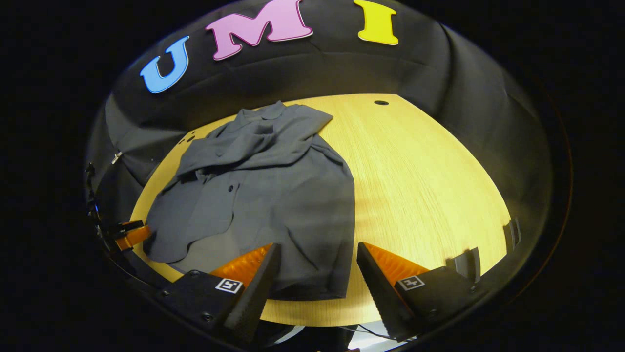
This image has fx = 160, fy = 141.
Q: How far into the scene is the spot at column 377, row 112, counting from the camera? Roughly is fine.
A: 0.42 m
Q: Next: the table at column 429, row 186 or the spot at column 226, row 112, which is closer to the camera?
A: the table at column 429, row 186
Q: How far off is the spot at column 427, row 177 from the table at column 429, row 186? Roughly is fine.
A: 0.02 m
